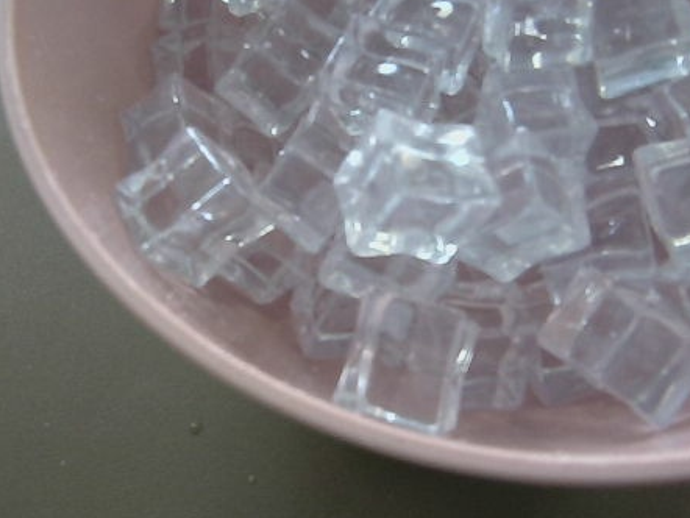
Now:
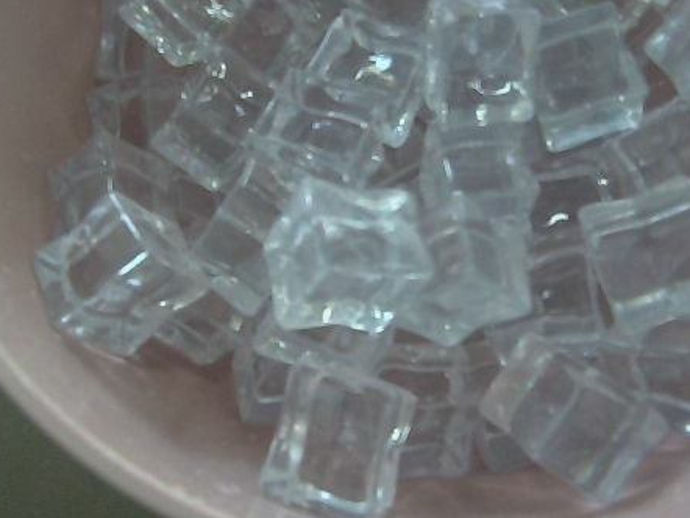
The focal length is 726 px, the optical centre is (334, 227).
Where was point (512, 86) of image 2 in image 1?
[570, 31]
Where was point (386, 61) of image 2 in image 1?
[449, 6]
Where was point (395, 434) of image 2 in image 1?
[462, 356]
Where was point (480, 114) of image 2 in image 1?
[536, 61]
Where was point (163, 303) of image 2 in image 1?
[230, 238]
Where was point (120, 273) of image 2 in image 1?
[195, 206]
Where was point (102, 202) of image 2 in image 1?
[177, 138]
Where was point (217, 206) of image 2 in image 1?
[279, 150]
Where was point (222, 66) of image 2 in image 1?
[285, 14]
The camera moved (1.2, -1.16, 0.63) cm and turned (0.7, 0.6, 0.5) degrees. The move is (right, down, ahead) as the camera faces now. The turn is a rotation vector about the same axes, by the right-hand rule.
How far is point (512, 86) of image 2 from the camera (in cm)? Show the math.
Same point in image 1: (570, 31)
Lens distortion: small
Without the rotation = (570, 31) rotated by (-0.7, -0.6, -0.5) degrees = (559, 39)
Disparity in x = 559 − 512 = 47 px
Pixels from centre = 559 − 334 = 225 px
Depth = (focal length × move right − pixels from centre × move ahead) ÷ disparity = (726 × 1.2 − 225 × 0.63) ÷ 47 = (871.2 − 141.75) ÷ 47 = 729.45 ÷ 47 = 15.5 cm
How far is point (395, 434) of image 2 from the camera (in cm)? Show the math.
Same point in image 1: (462, 356)
Lens distortion: small
Without the rotation = (462, 356) rotated by (-0.7, -0.6, -0.5) degrees = (456, 364)
Disparity in y = 364 − 434 = -70 px
Pixels from centre = 364 − 227 = 137 px
Depth = (focal length × move down − pixels from centre × move ahead) ÷ disparity = (726 × (-1.16) − 137 × 0.63) ÷ (-70) = (-842.16 − 86.31) ÷ (-70) = -928.47 ÷ (-70) = 13.3 cm
